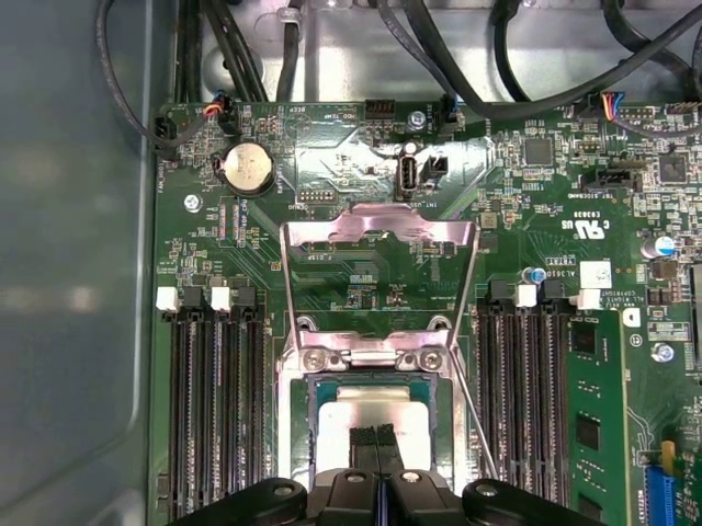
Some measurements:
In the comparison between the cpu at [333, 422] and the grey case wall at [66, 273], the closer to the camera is the grey case wall.
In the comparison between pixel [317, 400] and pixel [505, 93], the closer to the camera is pixel [317, 400].
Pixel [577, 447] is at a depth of 164 mm.
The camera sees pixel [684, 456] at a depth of 159 mm.
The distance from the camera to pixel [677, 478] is 163 mm.
